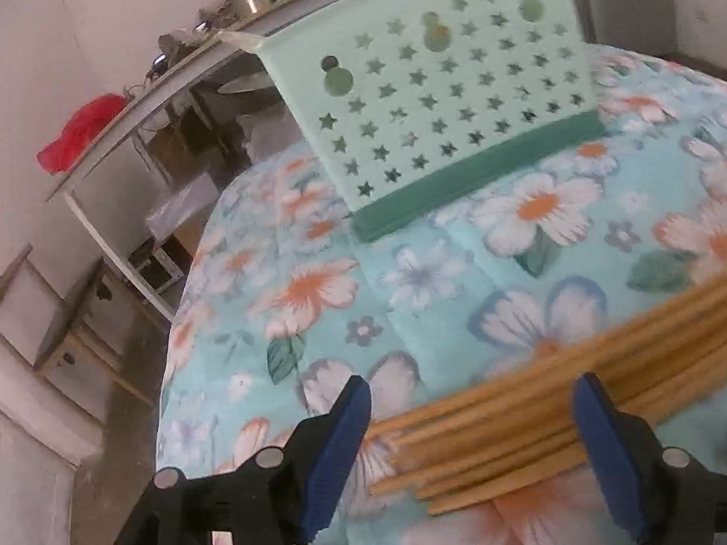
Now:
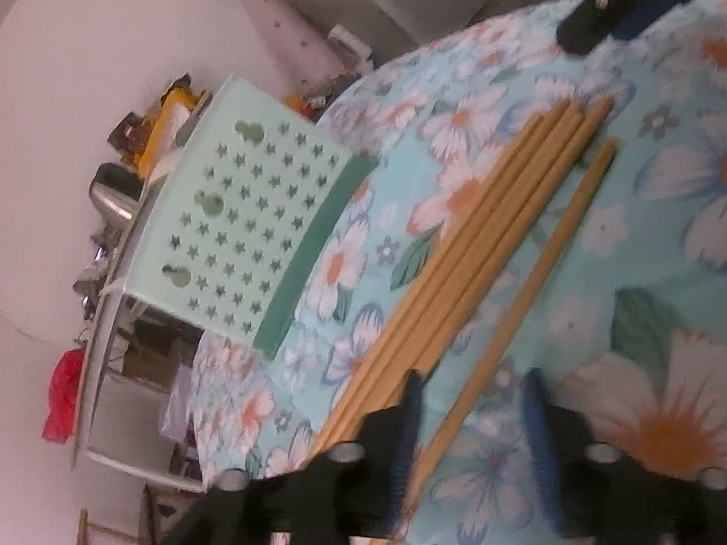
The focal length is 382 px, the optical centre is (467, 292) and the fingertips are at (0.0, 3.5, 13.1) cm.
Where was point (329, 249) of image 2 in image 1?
[533, 180]
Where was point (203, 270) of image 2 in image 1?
[370, 93]
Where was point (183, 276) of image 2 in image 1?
[343, 83]
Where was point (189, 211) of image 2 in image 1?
[407, 23]
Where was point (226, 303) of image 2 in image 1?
[365, 148]
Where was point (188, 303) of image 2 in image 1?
[321, 116]
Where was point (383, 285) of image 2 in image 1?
[613, 271]
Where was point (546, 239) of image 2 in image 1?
out of view
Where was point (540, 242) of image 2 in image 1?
out of view
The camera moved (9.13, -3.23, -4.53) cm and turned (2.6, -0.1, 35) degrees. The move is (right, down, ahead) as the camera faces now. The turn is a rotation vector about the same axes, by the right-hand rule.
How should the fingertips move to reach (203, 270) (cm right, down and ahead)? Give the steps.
Same point in image 1: (370, 93)
Lens distortion: too large to triangulate
Estimated depth ≈ 22.8 cm
Right of the camera ≈ -19.2 cm
Down from the camera ≈ -1.6 cm
From the fingertips = (right, down, depth) − fingertips = (-19.2, -1.6, 22.8) − (0.0, 3.5, 13.1) = (-19.2, -5.1, 9.7) cm
Between the fingers? no
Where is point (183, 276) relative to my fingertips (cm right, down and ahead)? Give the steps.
Same point in image 1: (343, 83)
Lens distortion: too large to triangulate
Estimated depth ≈ 21.8 cm
Right of the camera ≈ -20.4 cm
Down from the camera ≈ -1.1 cm
From the fingertips = (right, down, depth) − fingertips = (-20.4, -1.1, 21.8) − (0.0, 3.5, 13.1) = (-20.4, -4.6, 8.7) cm
Between the fingers? no
